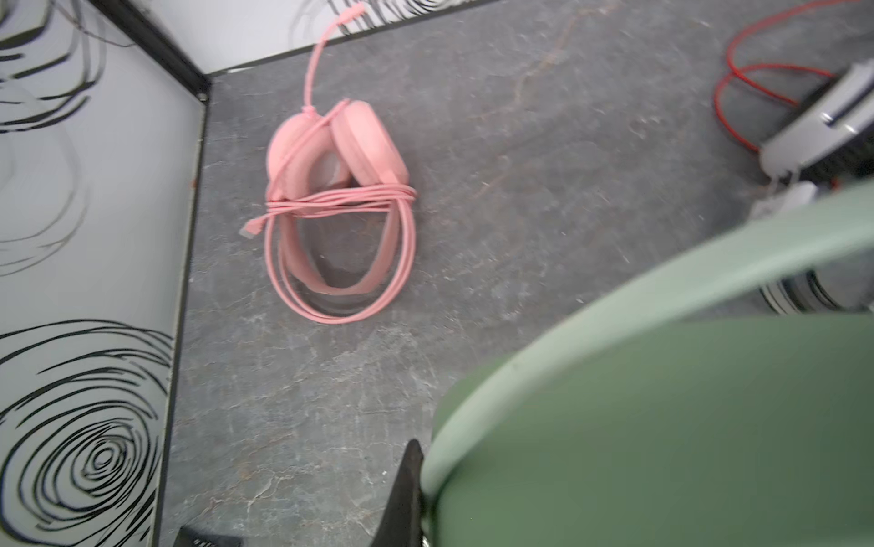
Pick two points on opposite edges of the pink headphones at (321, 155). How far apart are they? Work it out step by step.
Physical size ≈ 14.7 cm
Endpoints: (272, 139), (408, 185)
Size in the image = √((408 - 272)² + (185 - 139)²) = 144 px
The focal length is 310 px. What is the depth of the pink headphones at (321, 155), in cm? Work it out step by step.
Distance from the camera = focal length · physical size / size in the image = 310 · 14.7 / 144 = 31.6 cm
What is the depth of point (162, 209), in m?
0.460
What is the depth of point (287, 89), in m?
0.468
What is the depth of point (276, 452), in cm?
34.2
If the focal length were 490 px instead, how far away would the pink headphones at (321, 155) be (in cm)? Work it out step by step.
Distance from the camera = focal length · physical size / size in the image = 490 · 14.7 / 144 = 50.0 cm
